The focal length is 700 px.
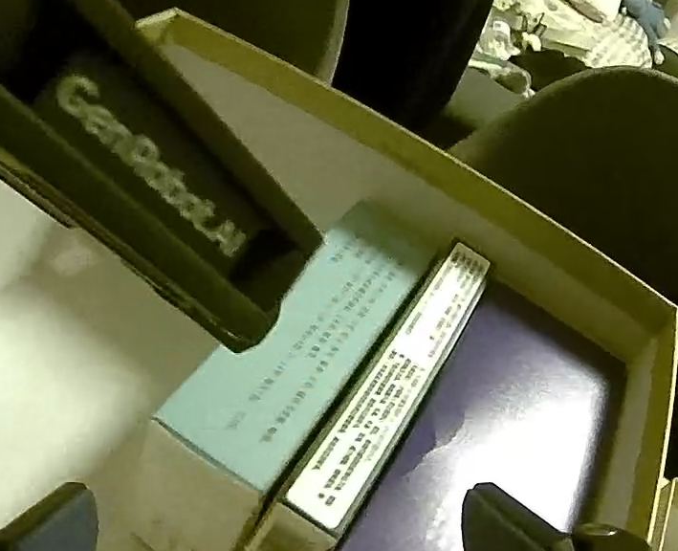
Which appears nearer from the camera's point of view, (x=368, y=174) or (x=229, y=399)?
(x=229, y=399)

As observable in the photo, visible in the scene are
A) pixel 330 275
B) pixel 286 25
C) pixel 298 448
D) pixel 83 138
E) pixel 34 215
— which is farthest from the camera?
pixel 286 25

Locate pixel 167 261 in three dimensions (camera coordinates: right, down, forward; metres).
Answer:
(-0.022, -0.002, 0.092)

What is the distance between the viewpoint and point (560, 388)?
239 mm

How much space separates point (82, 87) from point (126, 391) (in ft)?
0.722

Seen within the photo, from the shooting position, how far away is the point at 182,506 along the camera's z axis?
0.205 metres

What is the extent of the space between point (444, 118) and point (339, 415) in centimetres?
90.2

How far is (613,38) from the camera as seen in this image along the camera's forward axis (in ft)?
7.561

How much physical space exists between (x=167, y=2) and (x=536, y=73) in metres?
1.156

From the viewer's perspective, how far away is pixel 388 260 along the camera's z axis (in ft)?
0.868

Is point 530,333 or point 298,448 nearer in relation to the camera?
point 298,448

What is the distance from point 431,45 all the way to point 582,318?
0.674 m

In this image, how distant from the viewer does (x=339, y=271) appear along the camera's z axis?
25.1cm

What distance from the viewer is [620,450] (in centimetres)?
22.3

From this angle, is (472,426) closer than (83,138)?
No

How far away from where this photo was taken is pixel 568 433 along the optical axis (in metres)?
0.225

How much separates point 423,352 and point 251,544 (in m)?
0.080

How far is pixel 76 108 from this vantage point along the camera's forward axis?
0.255ft

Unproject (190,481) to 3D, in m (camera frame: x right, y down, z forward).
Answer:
(-0.042, 0.058, 0.194)

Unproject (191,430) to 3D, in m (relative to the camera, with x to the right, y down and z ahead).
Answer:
(-0.040, 0.042, 0.188)

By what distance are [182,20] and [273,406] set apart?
167 millimetres

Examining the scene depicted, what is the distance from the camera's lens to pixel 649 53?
8.219ft

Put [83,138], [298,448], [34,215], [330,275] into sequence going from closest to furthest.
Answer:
[83,138] < [298,448] < [330,275] < [34,215]
